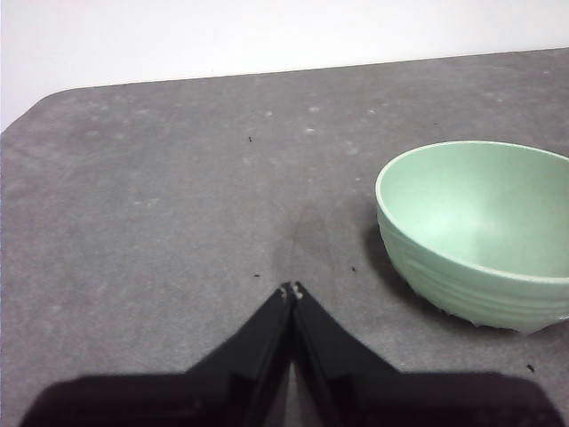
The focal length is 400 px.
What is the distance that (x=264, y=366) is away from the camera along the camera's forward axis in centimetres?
8.2

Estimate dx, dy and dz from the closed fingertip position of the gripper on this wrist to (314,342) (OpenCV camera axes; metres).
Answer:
(0.005, 0.002, -0.042)

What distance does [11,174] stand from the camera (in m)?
0.457

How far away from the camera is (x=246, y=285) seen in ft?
0.975

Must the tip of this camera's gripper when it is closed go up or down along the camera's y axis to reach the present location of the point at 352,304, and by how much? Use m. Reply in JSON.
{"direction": "down", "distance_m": 0.035}

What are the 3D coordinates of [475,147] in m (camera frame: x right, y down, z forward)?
(0.139, -0.050, 0.306)

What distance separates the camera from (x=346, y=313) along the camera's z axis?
0.271m

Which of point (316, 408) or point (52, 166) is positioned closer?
point (316, 408)

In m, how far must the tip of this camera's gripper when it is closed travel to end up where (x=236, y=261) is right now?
0.191

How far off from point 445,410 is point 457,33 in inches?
33.21

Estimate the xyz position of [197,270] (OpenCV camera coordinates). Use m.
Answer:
(-0.072, 0.044, 0.312)

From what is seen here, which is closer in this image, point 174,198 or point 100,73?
point 174,198

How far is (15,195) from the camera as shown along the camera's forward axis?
420 mm

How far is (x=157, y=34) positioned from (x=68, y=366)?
0.610 metres

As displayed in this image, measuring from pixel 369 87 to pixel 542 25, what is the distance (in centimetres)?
39.8

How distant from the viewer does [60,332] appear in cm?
26.9

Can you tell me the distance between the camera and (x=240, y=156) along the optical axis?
0.472 metres

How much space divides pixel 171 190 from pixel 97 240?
0.296 ft

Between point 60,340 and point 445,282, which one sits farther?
point 60,340

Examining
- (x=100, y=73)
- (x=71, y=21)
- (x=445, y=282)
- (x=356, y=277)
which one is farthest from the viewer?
(x=100, y=73)

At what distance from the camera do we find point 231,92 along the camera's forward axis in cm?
66.1

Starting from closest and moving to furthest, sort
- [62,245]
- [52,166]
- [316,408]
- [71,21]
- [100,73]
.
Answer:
[316,408], [62,245], [52,166], [71,21], [100,73]

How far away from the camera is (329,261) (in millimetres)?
315

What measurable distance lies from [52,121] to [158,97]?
0.524ft

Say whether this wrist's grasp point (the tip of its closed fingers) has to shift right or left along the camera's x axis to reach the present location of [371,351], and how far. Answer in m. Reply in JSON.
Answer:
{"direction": "right", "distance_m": 0.017}

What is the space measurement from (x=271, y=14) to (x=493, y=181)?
0.540m

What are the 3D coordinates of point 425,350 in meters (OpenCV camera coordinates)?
(0.081, 0.083, 0.246)
